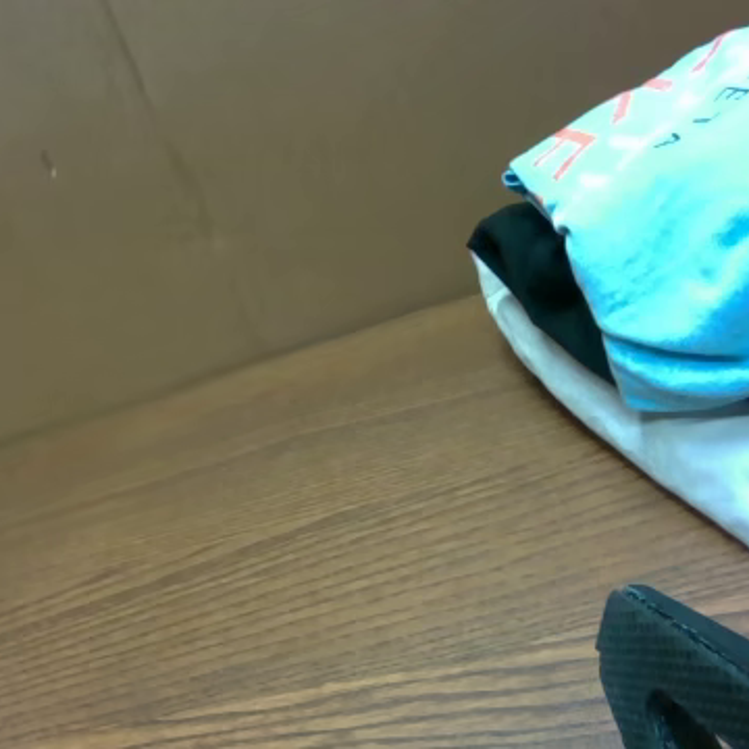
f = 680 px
the blue cloth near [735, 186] forward separation from the gripper tips along the gripper's pointing direction (inches):
7.8
gripper aim correction toward the blue cloth (inches):
right by 6.9, then up by 1.1
